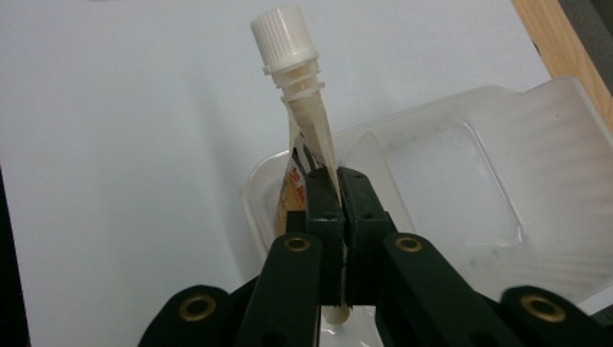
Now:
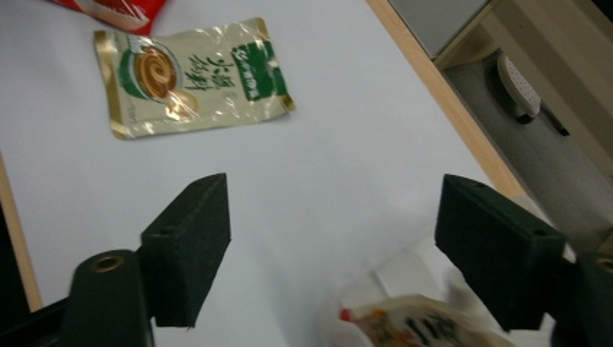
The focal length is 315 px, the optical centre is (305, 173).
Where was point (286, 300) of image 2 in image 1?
[228, 176]
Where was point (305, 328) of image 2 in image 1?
[244, 208]
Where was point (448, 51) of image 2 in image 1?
out of view
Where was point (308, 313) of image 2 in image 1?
[250, 193]
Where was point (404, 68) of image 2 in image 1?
out of view
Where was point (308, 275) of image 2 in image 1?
[259, 156]
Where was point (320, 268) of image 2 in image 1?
[275, 151]
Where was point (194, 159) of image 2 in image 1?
[152, 24]
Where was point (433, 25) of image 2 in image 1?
out of view
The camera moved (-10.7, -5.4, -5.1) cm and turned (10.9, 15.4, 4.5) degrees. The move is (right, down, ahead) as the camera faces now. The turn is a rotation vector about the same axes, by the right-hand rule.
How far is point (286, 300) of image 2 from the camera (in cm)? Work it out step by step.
Match in image 1: (228, 176)
Lens distortion: small
With the camera's turn undone = (228, 176) rotated by (-10.9, -15.4, -4.5) degrees = (129, 252)
Parallax in x = 129 - 286 = -157 px
Pixels from centre = 129 - 305 = -176 px
Depth = (focal length × move right - pixels from centre × move ahead) / parallax = (315 × (-10.7) - (-176) × (-5.1)) / (-157) = (-3370.5 - 897.6) / (-157) = -4268.1 / (-157) = 27.2 cm
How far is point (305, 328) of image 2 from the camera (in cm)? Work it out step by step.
Match in image 1: (244, 208)
Lens distortion: small
With the camera's turn undone = (244, 208) rotated by (-10.9, -15.4, -4.5) degrees = (150, 287)
Parallax in x = 150 - 305 = -155 px
Pixels from centre = 150 - 305 = -155 px
Depth = (focal length × move right - pixels from centre × move ahead) / parallax = (315 × (-10.7) - (-155) × (-5.1)) / (-155) = (-3370.5 - 790.5) / (-155) = -4161 / (-155) = 26.8 cm
